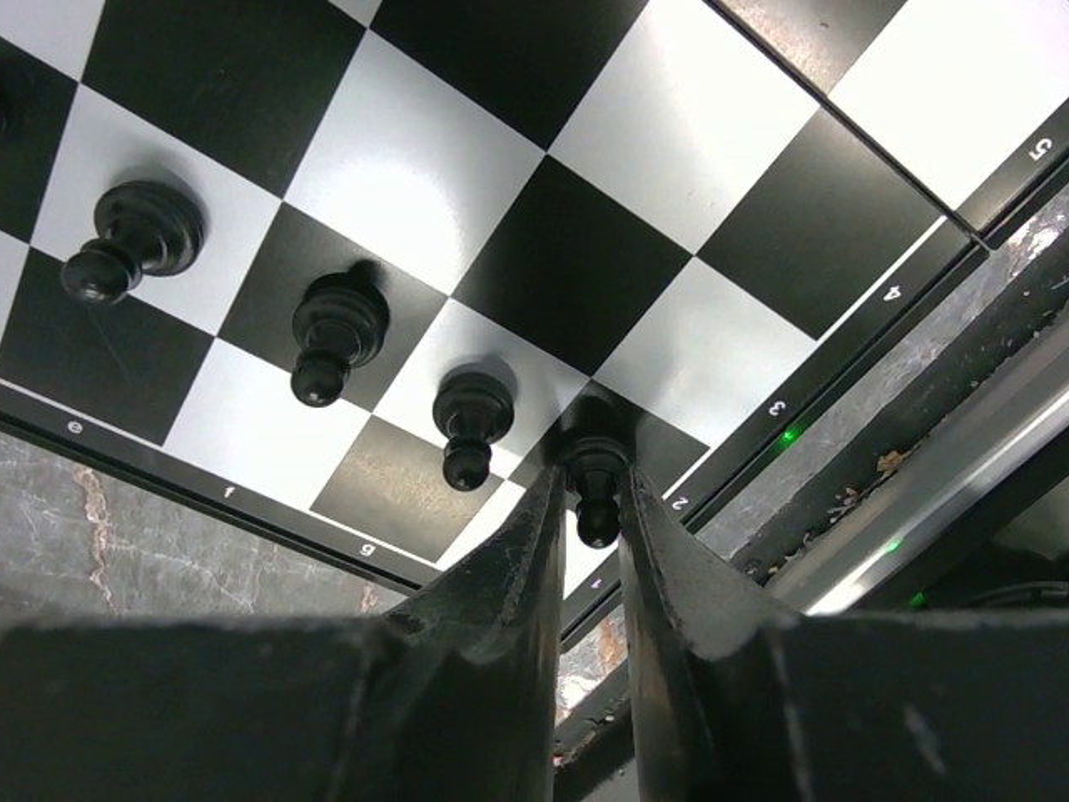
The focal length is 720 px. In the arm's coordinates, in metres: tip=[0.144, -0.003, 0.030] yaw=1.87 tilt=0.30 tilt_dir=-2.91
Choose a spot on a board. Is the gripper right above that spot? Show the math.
Board: pixel (655, 192)
Where the gripper would land: (591, 487)
Error right in the picture ≈ 0.011 m
Error up in the picture ≈ 0.059 m
Picture right, in the arm's axes = (cos(yaw), sin(yaw)) = (cos(1.87), sin(1.87)) = (-0.295, 0.956)
Picture up, in the arm's axes = (-sin(yaw), cos(yaw)) = (-0.956, -0.295)
Move = error right · picture right + error up · picture up = 0.011 · (-0.295, 0.956) + 0.059 · (-0.956, -0.295) = (-0.060, -0.007) m
Goal = tip + move = (0.144, -0.003) + (-0.060, -0.007) = (0.084, -0.010) m
Distance to move = √((-0.060)² + (-0.007)²) = 0.060 m
Lined up (within 0.02 m)? 0.060 ≥ 0.02, so no
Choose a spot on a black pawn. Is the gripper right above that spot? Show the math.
Black pawn: pixel (149, 226)
Where the gripper would land: (591, 487)
Error right in the picture ≈ -0.070 m
Error up in the picture ≈ 0.058 m
Picture right, in the arm's axes = (cos(yaw), sin(yaw)) = (cos(1.87), sin(1.87)) = (-0.295, 0.956)
Picture up, in the arm's axes = (-sin(yaw), cos(yaw)) = (-0.956, -0.295)
Move = error right · picture right + error up · picture up = -0.070 · (-0.295, 0.956) + 0.058 · (-0.956, -0.295) = (-0.035, -0.084) m
Goal = tip + move = (0.144, -0.003) + (-0.035, -0.084) = (0.109, -0.087) m
Distance to move = √((-0.035)² + (-0.084)²) = 0.091 m
Lined up (within 0.02 m)? 0.091 ≥ 0.02, so no
